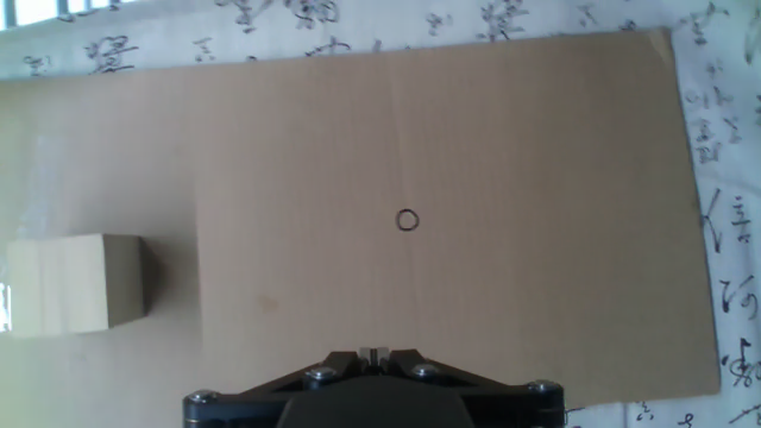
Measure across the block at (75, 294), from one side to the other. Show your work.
Real span: about 5.9 cm
Edge pixels: (71, 237), (78, 332)
Span in pixels = sqrt((78 - 71)^2 + (332 - 237)^2) = 95 px
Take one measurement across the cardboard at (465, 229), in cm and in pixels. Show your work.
Real span: about 38.2 cm
Edge pixels: (200, 252), (697, 210)
Span in pixels = sqrt((697 - 200)^2 + (252 - 210)^2) = 499 px
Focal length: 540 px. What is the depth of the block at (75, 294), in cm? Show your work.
Depth = focal length * real span / span in pixels = 540 * 5.9 / 95 = 33.5 cm
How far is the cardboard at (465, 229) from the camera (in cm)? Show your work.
Depth = focal length * real span / span in pixels = 540 * 38.2 / 499 = 41.3 cm
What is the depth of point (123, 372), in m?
0.390
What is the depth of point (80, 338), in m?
0.390
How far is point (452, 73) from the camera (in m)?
0.421
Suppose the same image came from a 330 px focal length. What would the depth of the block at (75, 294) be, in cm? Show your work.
Depth = focal length * real span / span in pixels = 330 * 5.9 / 95 = 20.5 cm
